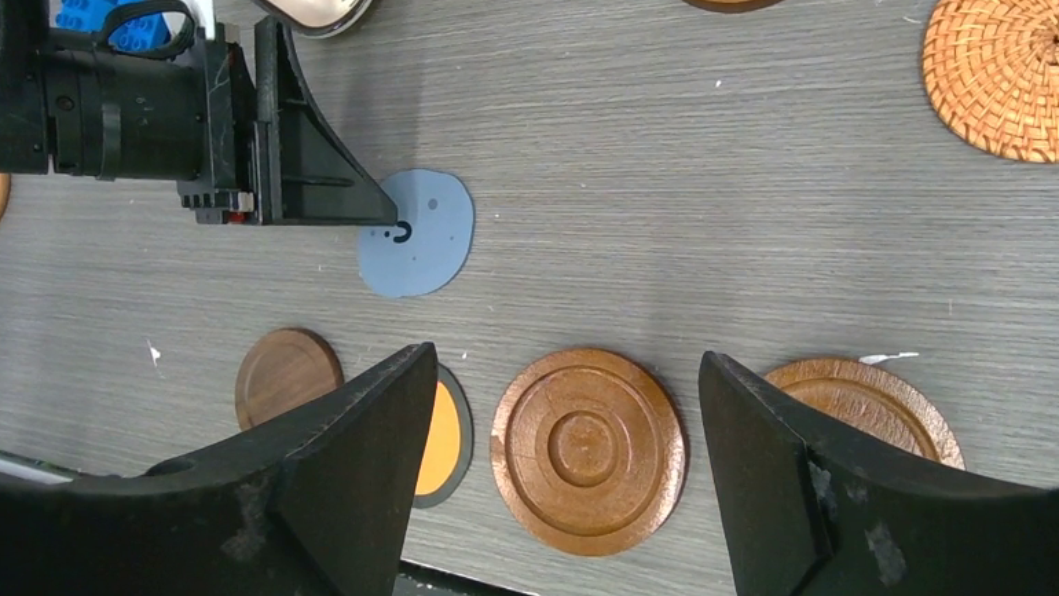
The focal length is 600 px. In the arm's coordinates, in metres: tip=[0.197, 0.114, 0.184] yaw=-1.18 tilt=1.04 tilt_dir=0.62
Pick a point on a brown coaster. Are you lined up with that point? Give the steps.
Brown coaster: pixel (589, 438)
Where the gripper would land if lowered vertically: (687, 364)
Error right in the picture ~ -0.053 m
Error up in the picture ~ -0.041 m
Picture right, in the arm's axes = (cos(yaw), sin(yaw)) = (cos(-1.18), sin(-1.18)) = (0.381, -0.925)
Picture up, in the arm's axes = (-sin(yaw), cos(yaw)) = (0.925, 0.381)
Move = error right * picture right + error up * picture up = -0.053 * (0.381, -0.925) + (-0.041) * (0.925, 0.381) = (-0.058, 0.033) m
Target = tip + move = (0.197, 0.114) + (-0.058, 0.033) = (0.139, 0.147) m
Distance to move = sqrt((-0.058)**2 + 0.033**2) = 0.067 m
Lined up (within 0.02 m)? 0.067 >= 0.02, so no
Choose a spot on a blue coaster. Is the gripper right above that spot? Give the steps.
Blue coaster: pixel (414, 252)
Where the gripper would land if lowered vertically: (687, 364)
Error right in the picture ~ -0.169 m
Error up in the picture ~ 0.068 m
Picture right, in the arm's axes = (cos(yaw), sin(yaw)) = (cos(-1.18), sin(-1.18)) = (0.381, -0.925)
Picture up, in the arm's axes = (-sin(yaw), cos(yaw)) = (0.925, 0.381)
Move = error right * picture right + error up * picture up = -0.169 * (0.381, -0.925) + 0.068 * (0.925, 0.381) = (-0.001, 0.182) m
Target = tip + move = (0.197, 0.114) + (-0.001, 0.182) = (0.196, 0.296) m
Distance to move = sqrt((-0.001)**2 + 0.182**2) = 0.182 m
Lined up (within 0.02 m)? 0.182 >= 0.02, so no
